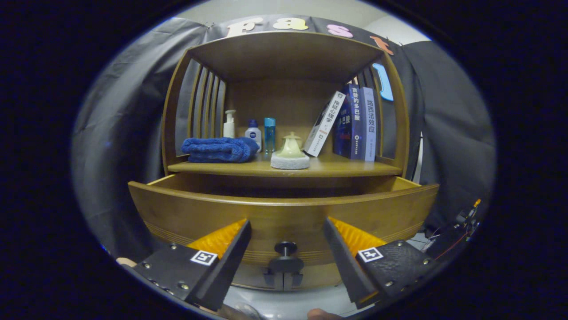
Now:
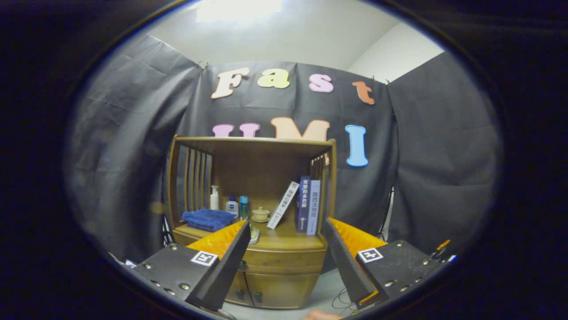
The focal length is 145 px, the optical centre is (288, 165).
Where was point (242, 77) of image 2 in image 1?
[255, 24]
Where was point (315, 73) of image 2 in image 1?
[332, 24]
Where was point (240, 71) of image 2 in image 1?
[253, 20]
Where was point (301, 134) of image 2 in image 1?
hidden
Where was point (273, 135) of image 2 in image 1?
hidden
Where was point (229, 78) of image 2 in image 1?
[241, 26]
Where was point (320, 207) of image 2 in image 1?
[378, 121]
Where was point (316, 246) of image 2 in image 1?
[388, 168]
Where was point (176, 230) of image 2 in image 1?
[173, 167]
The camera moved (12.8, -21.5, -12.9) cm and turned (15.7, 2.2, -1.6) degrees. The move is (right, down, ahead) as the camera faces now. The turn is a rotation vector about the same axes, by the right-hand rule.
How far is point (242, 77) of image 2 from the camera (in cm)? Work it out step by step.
Same point in image 1: (255, 24)
Lens distortion: too large to triangulate
Depth ≈ 90.3 cm
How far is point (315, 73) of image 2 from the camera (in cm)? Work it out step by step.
Same point in image 1: (332, 24)
Lens distortion: too large to triangulate
Depth ≈ 93.7 cm
